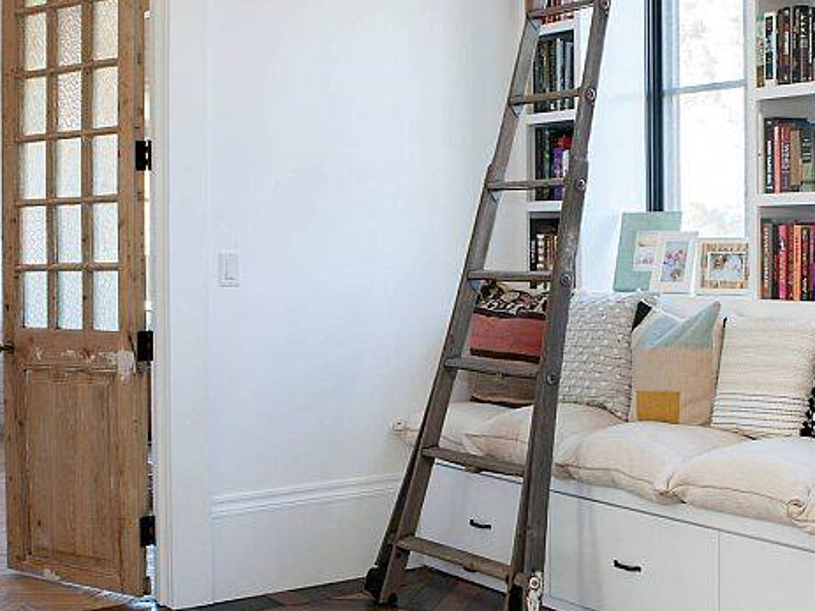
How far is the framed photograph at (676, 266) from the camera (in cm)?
509.0
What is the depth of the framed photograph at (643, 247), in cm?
532.4
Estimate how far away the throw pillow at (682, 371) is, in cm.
460.9
